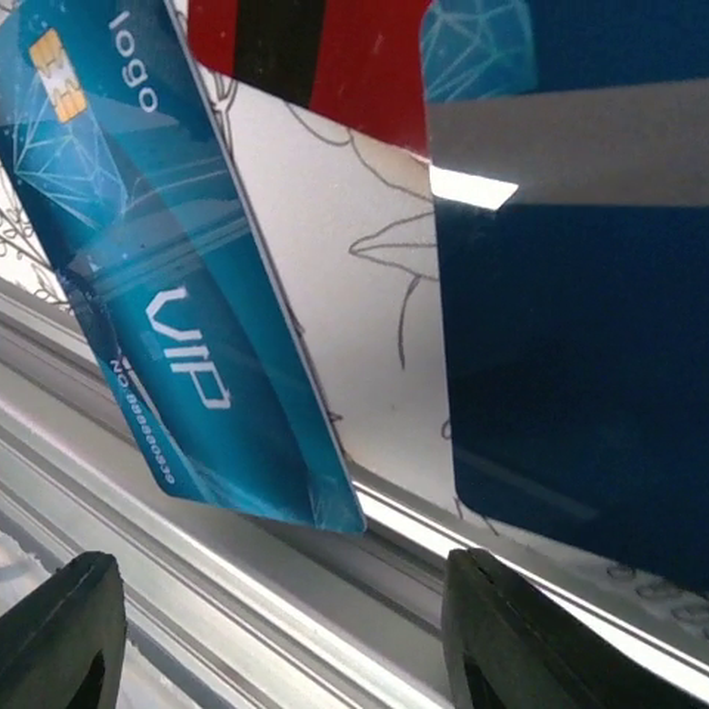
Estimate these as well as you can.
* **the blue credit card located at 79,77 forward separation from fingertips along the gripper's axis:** 0.9in.
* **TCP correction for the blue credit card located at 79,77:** 1.2in to the left, then 2.7in up.
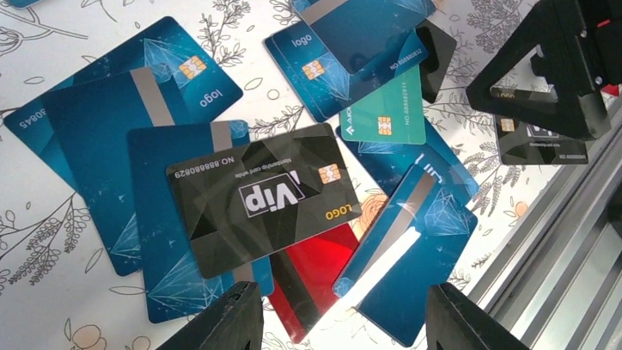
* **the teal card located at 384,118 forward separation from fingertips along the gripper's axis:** 5.4in.
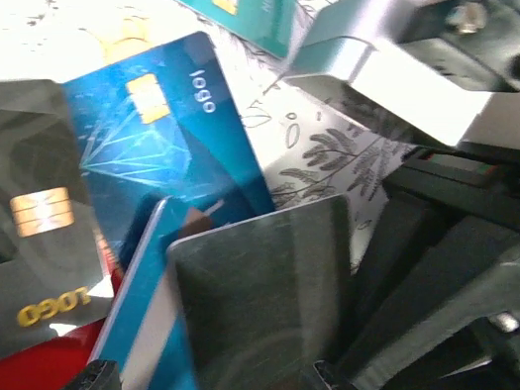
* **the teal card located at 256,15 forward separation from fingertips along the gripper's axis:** 2.8in.
